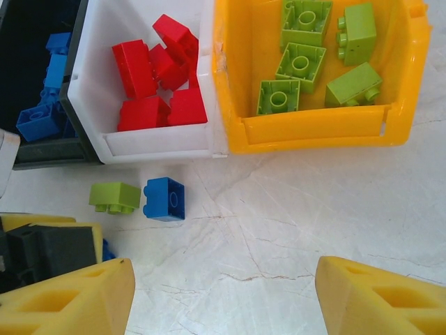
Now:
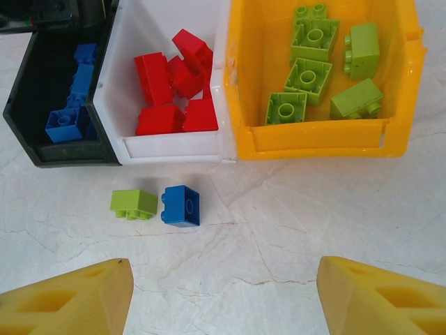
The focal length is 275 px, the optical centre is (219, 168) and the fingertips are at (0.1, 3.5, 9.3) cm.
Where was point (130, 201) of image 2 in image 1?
[111, 194]
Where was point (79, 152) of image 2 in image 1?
[56, 151]
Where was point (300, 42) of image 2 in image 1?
[291, 26]
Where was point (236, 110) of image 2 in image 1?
[226, 99]
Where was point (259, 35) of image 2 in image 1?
[247, 19]
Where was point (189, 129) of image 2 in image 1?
[176, 122]
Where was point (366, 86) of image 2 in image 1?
[363, 71]
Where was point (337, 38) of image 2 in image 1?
[330, 21]
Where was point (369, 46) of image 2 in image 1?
[365, 28]
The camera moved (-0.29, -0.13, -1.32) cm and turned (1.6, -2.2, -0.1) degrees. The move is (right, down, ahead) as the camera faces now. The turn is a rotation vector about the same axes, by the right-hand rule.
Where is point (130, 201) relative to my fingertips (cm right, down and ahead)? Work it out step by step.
Same point in image 1: (111, 194)
Lens distortion: small
Without the rotation = (111, 194) rotated by (-1.6, 2.2, 0.1) degrees = (123, 201)
Shift in x = 123 - 130 = -7 px, too small to triangulate
Estimated depth ~ 25.0 cm
Right of the camera = (x - centre x) * depth / focal length = (130 - 219) * 25.0 / 275 = -8.1 cm
Down from the camera = (y - centre y) * depth / focal length = (201 - 168) * 25.0 / 275 = 3.0 cm
Offset = (right, down, depth) - fingertips = (-8.1, 3.0, 25.0) - (0.1, 3.5, 9.3) = (-8.2, -0.5, 15.7) cm
Between the fingers? no
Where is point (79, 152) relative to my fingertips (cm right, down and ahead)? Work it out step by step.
Same point in image 1: (56, 151)
Lens distortion: small
Without the rotation = (56, 151) rotated by (-1.6, 2.2, 0.1) degrees = (70, 159)
Shift in x = 70 - 79 = -9 px, too small to triangulate
Estimated depth ~ 27.4 cm
Right of the camera ~ -14.1 cm
Down from the camera ~ -1.6 cm
Offset = (right, down, depth) - fingertips = (-14.1, -1.6, 27.4) - (0.1, 3.5, 9.3) = (-14.2, -5.1, 18.1) cm
Between the fingers? no
